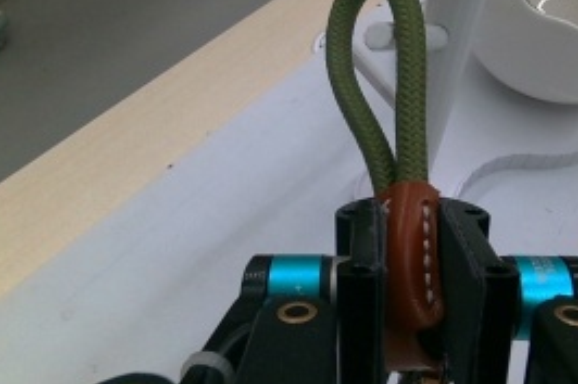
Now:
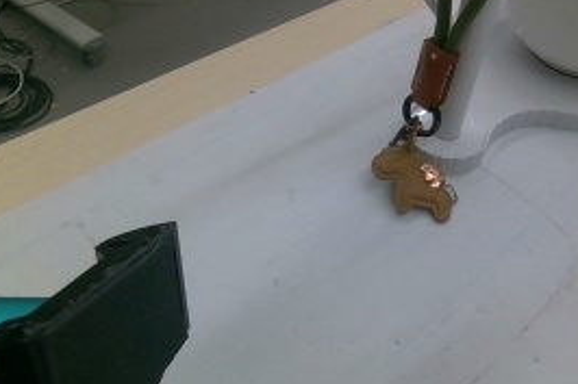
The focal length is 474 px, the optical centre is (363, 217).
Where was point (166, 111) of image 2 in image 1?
[70, 198]
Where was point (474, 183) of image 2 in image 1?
hidden
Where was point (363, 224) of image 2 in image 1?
hidden
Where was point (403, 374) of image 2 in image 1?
out of view
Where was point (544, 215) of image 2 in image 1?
hidden
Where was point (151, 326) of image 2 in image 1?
on the gripper
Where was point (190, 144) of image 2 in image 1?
[103, 254]
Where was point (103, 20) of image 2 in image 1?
out of view
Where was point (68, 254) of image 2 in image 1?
out of view
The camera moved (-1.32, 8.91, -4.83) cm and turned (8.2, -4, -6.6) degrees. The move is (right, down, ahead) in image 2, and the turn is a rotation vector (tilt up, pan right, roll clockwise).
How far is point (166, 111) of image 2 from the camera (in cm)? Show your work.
Same point in image 1: (70, 198)
Lens distortion: small
Without the rotation = (70, 198) rotated by (-8.2, 4, 6.6) degrees = (114, 235)
Shift in y = 235 − 111 = 124 px
Pixels from centre = 235 − 217 = 18 px
Depth = (focal length × move down − pixels from centre × move ahead) / shift = (474 × 8.91 − 18 × (-4.83)) / 124 = (4223.34 − (-86.94)) / 124 = 4310.28 / 124 = 34.8 cm
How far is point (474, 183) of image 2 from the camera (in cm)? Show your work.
Same point in image 1: hidden, so can't triangulate
Depth ≈ 30.4 cm
